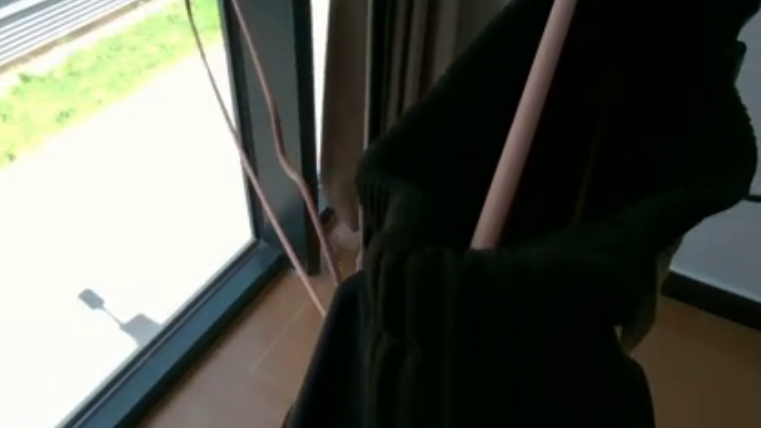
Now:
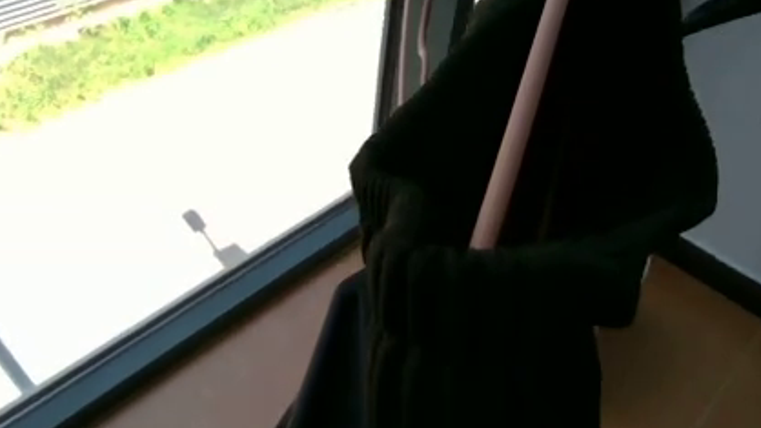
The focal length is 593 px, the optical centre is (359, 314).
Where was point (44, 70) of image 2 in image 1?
out of view
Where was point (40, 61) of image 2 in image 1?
out of view
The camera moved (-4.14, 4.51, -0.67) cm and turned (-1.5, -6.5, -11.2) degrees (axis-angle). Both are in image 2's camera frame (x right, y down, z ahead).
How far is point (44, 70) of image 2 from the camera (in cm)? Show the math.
Match in image 1: out of view, so can't triangulate
Estimated depth ≈ 105.4 cm
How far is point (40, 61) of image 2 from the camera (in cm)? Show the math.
Match in image 1: out of view, so can't triangulate
Estimated depth ≈ 104.3 cm
